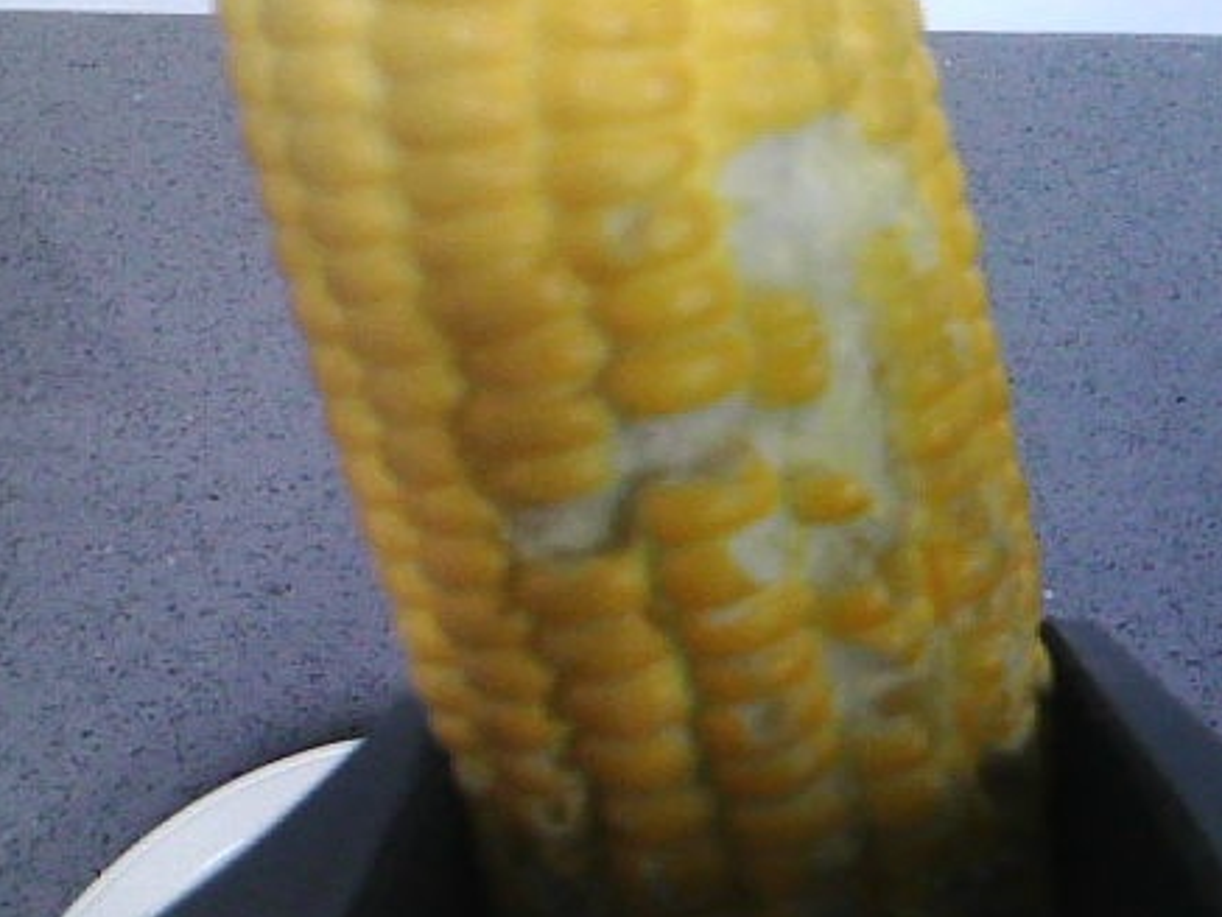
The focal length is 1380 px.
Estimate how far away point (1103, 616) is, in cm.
43.4
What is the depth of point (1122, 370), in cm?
48.8
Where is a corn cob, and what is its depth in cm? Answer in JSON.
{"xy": [597, 135], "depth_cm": 7.5}
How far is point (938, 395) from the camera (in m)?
0.086
